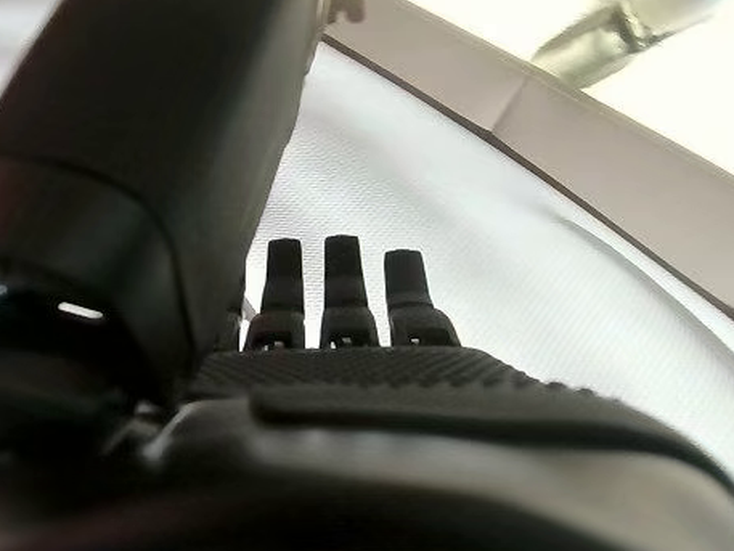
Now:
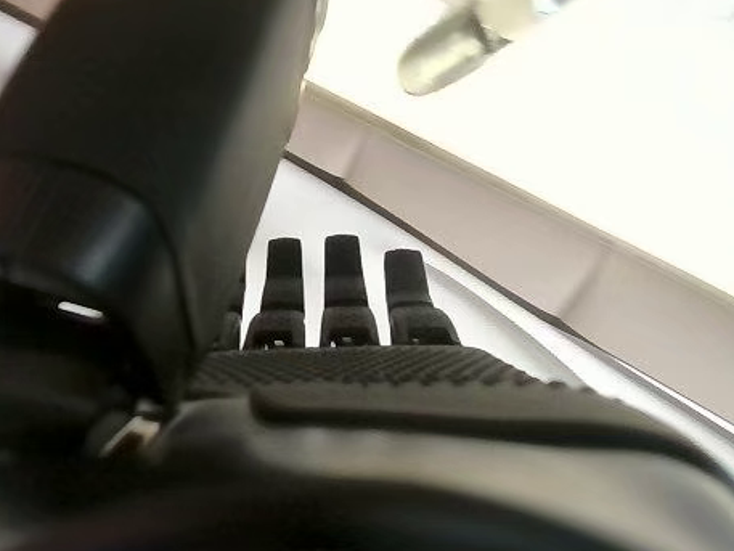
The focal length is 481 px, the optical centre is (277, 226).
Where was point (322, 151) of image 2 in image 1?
[474, 103]
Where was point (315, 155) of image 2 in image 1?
[466, 106]
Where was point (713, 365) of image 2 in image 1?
out of view
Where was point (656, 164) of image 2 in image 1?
out of view
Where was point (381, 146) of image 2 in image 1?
[541, 97]
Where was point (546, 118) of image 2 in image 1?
out of view
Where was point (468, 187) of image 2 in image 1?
[644, 148]
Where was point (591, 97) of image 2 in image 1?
out of view
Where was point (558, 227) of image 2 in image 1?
out of view
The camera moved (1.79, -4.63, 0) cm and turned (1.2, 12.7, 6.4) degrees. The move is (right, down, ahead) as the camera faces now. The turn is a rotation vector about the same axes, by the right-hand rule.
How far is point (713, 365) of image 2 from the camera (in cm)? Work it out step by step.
Same point in image 1: out of view, so can't triangulate
Depth ~ 46.1 cm
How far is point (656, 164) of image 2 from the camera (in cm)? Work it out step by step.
Same point in image 1: out of view, so can't triangulate
Depth ~ 57.1 cm
